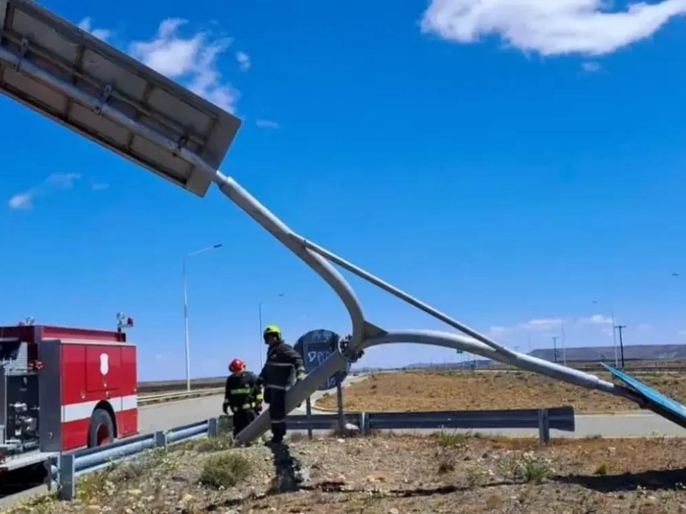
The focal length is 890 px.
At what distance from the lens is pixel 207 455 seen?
36.8ft

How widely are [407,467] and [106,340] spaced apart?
842 cm

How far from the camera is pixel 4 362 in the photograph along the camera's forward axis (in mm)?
13882

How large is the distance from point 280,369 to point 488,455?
3.11 meters

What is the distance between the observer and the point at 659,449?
42.7ft

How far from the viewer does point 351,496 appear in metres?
9.53

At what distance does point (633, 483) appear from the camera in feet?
32.9

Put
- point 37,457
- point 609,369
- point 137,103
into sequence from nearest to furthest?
point 137,103, point 609,369, point 37,457

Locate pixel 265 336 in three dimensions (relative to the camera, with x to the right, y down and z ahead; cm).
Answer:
(-106, 108, 1210)

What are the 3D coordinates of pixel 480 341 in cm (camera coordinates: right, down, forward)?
(168, 104, 1083)

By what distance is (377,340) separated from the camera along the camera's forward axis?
10.6 meters

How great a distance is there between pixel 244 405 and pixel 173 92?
5544mm

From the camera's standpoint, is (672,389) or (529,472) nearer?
(529,472)

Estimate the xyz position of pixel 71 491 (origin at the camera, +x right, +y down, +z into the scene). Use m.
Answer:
(-3.14, 2.72, 10.33)

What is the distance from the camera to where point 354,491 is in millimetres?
9843

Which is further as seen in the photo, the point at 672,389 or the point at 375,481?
the point at 672,389

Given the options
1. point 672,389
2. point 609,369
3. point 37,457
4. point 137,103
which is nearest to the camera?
point 137,103

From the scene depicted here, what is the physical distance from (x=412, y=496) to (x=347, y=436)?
4573 mm

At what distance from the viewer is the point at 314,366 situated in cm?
1236

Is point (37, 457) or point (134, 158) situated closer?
point (134, 158)

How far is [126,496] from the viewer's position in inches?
388

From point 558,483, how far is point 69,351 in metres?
8.65

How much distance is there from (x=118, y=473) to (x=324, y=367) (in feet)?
9.37
